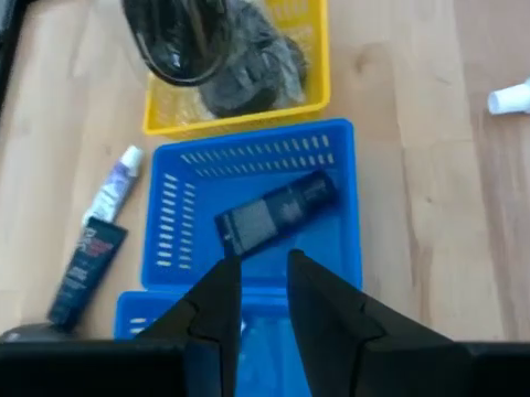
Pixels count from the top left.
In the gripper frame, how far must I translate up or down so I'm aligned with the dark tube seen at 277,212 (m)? The gripper should go 0.044 meters down.
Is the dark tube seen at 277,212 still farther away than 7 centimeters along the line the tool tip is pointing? Yep
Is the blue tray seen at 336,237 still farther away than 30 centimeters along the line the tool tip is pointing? Nope
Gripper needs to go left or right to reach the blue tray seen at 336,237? Should be right.
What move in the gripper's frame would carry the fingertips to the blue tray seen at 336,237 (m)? The gripper should go 0.071 meters right, 0.060 meters down and 0.145 meters forward.
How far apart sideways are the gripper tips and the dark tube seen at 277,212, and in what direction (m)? About 0.027 meters right.
